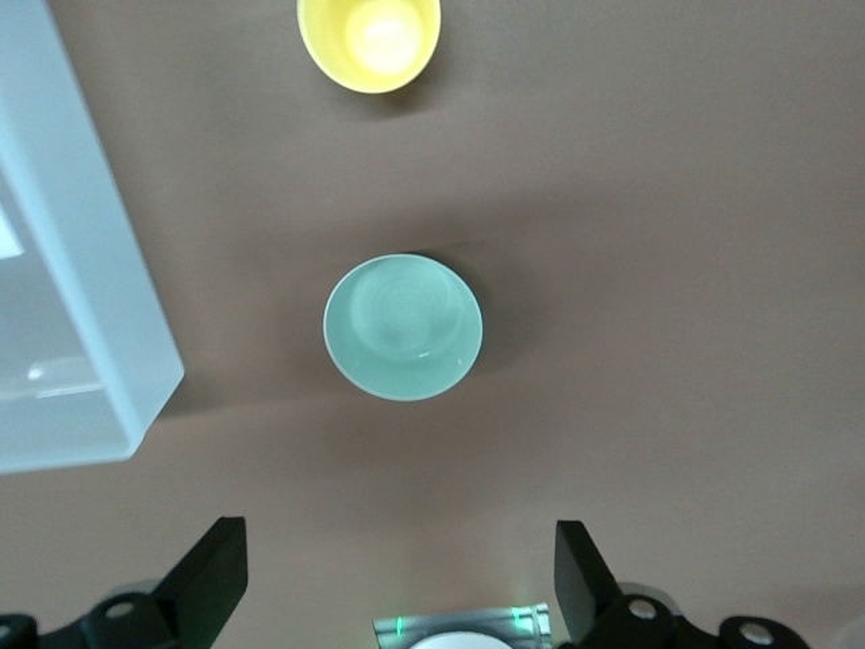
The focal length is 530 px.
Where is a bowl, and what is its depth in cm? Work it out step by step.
Pixel: (403, 325)
Opposite edges: (323, 327), (481, 327)
Span in pixels = 481 - 323 = 158 px
Real span ~ 12.5 cm
Distance = focal length * real span / span in pixels = 530 * 12.5 / 158 = 41.9 cm
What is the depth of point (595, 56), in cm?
36.1
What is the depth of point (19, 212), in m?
0.405
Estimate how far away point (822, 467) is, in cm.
50.2
